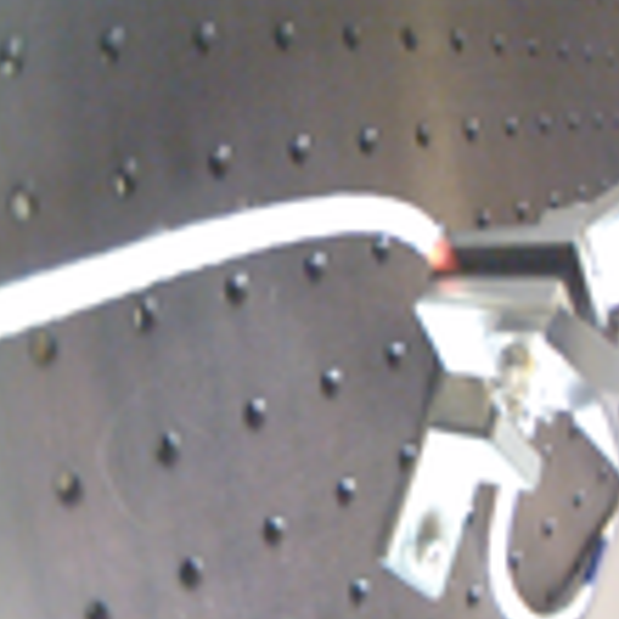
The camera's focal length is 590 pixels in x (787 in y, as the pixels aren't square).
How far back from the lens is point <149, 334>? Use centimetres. Somewhere near 13.8 centimetres.
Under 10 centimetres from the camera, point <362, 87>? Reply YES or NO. NO
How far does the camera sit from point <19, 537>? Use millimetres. Looks like 119 millimetres.
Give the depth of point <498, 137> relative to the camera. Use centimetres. 21.3 centimetres.
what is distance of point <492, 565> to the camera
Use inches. Maybe 8.2 inches.
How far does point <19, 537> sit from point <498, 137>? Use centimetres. 18.8 centimetres or so.
